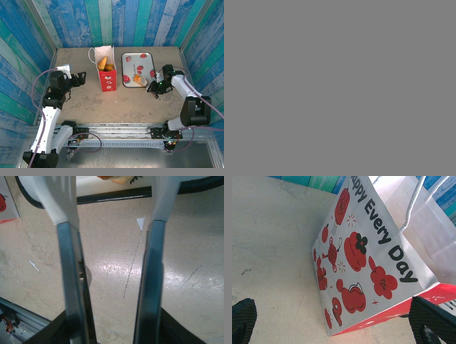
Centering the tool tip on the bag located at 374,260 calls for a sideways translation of 0.053 meters right.
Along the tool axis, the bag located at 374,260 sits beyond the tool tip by 0.113 meters.
